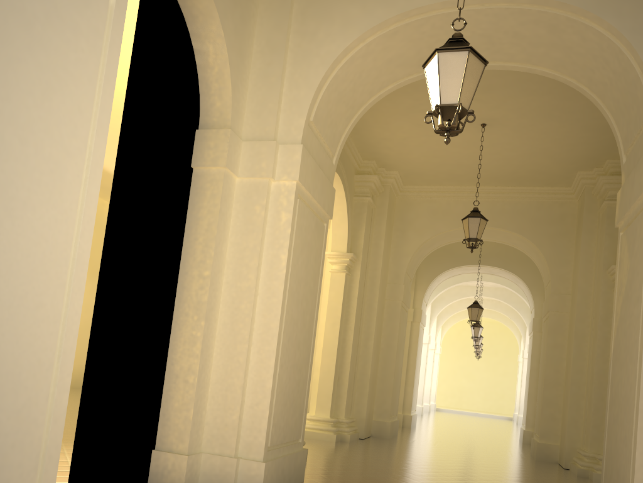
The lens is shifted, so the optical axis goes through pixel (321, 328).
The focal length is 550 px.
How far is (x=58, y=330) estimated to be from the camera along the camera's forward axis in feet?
9.77

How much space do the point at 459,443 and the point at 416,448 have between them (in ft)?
9.58

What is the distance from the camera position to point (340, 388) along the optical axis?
12.7 m

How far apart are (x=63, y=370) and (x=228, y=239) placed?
11.5 ft

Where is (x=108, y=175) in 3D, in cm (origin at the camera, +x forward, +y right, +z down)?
(1677, -648, -468)

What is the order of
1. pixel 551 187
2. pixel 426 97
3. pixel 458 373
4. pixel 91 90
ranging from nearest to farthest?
pixel 91 90
pixel 426 97
pixel 551 187
pixel 458 373

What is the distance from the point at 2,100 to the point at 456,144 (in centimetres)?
1055

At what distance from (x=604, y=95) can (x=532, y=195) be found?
7.44m

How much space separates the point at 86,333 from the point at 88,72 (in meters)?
17.8

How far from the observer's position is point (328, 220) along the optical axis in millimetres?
7544

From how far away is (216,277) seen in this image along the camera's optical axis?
6.11 metres

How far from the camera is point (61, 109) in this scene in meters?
2.87

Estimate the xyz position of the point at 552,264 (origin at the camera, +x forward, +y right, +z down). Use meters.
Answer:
(13.42, 5.63, -1.58)

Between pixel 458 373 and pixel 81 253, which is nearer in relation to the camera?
pixel 81 253

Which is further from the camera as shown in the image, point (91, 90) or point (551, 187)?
point (551, 187)

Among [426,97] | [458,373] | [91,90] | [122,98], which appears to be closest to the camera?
[91,90]

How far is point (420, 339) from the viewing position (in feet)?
62.8

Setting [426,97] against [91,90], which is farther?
[426,97]

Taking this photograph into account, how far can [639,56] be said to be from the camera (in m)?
5.38

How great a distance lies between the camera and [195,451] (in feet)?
19.6

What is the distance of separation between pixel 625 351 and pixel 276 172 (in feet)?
13.9

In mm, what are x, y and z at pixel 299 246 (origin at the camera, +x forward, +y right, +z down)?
(6523, -264, -985)

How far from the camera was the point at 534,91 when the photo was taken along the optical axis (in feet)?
30.6
